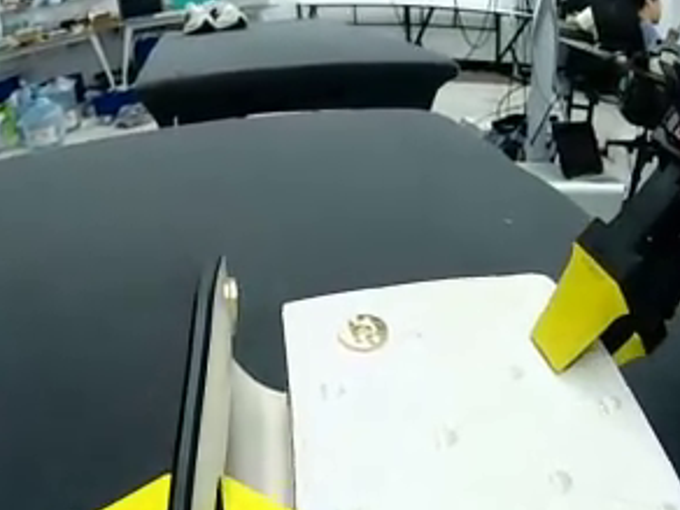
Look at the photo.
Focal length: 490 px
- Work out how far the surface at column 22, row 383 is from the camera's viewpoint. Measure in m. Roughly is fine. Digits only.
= 0.21
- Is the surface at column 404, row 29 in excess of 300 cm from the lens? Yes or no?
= Yes
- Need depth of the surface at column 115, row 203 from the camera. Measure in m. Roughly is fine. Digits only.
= 0.39
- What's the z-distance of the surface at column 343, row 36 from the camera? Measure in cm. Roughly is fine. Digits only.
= 141
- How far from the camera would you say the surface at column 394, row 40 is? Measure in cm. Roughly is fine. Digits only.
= 131
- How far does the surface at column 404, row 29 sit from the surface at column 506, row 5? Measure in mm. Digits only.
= 1175
